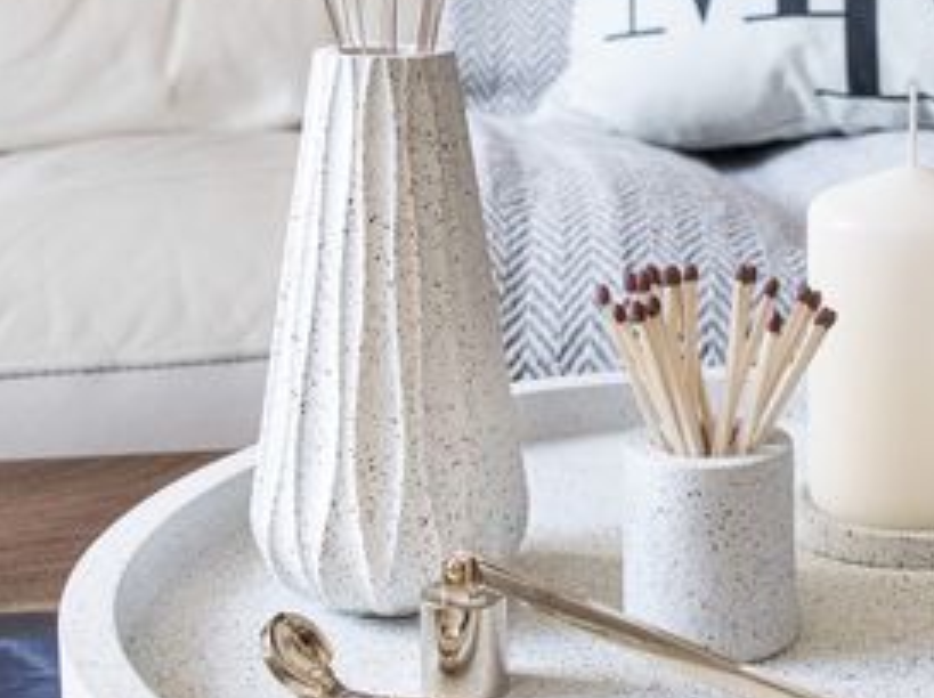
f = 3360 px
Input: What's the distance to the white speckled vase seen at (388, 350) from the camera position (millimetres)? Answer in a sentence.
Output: Relative to the camera, the white speckled vase seen at (388, 350) sits at a depth of 815 millimetres.
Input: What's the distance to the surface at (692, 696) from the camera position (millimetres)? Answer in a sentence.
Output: Relative to the camera, the surface at (692, 696) sits at a depth of 796 millimetres.
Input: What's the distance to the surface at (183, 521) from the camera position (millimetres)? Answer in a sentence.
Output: Relative to the camera, the surface at (183, 521) sits at a depth of 868 millimetres.
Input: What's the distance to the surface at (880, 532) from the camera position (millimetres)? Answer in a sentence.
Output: Relative to the camera, the surface at (880, 532) sits at a depth of 859 millimetres.
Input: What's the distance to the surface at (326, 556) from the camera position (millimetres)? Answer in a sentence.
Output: Relative to the camera, the surface at (326, 556) sits at a depth of 819 millimetres.
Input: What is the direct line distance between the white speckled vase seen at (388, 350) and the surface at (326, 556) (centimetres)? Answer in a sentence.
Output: The surface at (326, 556) lies at a distance from the white speckled vase seen at (388, 350) of about 5.3 centimetres.
